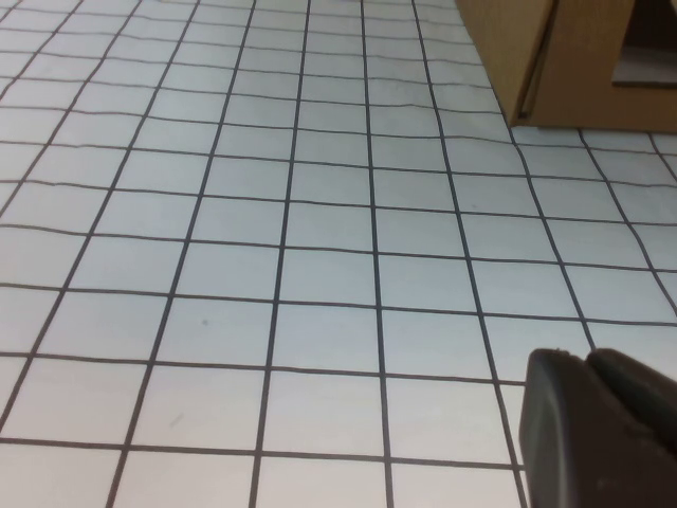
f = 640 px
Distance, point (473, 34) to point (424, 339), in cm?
34.8
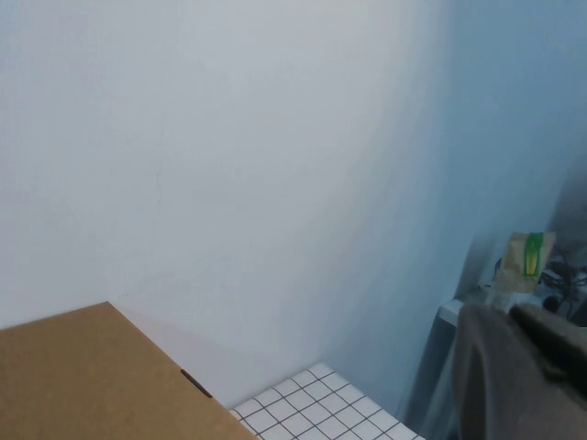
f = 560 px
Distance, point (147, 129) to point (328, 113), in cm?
28.2
